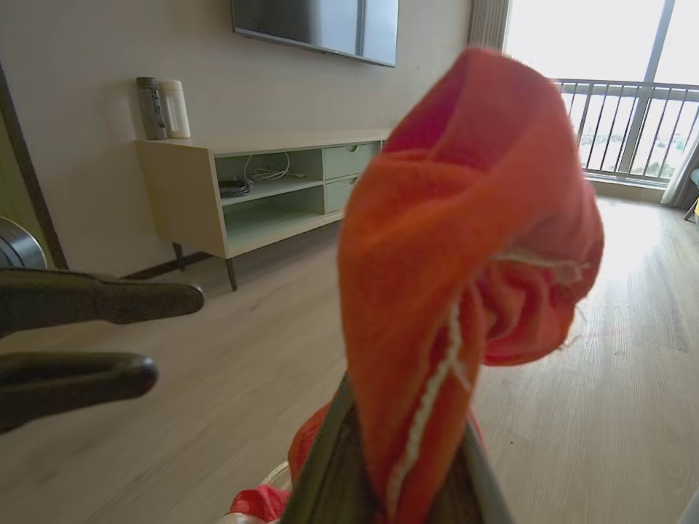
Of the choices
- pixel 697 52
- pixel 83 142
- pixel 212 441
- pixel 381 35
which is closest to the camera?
pixel 212 441

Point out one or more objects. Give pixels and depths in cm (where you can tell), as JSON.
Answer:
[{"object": "cloth", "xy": [468, 217]}, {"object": "low TV cabinet", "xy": [258, 189], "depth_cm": 144.5}]

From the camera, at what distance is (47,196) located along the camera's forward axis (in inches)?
49.14

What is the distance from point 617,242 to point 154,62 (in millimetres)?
2362

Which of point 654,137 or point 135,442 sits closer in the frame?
point 135,442

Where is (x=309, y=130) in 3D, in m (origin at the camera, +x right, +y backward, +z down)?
(-0.215, -2.029, -0.730)

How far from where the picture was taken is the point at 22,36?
1100mm

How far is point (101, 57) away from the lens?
1.267 meters

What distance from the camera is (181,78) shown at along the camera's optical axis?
1.473m

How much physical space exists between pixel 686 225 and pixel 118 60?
3251 mm

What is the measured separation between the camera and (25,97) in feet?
3.758

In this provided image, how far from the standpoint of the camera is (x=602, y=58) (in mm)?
2944

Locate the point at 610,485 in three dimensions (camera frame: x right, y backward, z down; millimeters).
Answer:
(510, -636, 440)

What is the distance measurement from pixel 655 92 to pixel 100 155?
13.033 feet

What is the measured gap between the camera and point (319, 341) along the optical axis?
111.4cm

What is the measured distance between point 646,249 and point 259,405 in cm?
205.8

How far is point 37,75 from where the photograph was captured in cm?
115.3

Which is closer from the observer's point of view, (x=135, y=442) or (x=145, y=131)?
(x=135, y=442)
